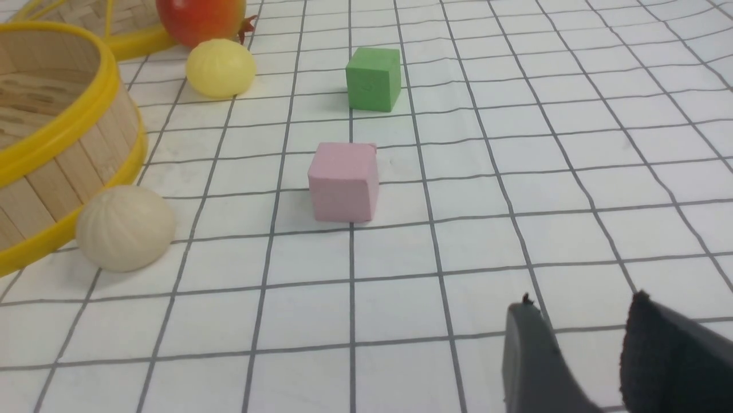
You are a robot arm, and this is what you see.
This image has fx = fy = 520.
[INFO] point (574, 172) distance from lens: 13.0 in
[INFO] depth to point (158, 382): 9.6 in
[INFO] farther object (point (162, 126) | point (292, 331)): Point (162, 126)
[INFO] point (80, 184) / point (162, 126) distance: 4.2 in
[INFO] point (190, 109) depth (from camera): 16.7 in
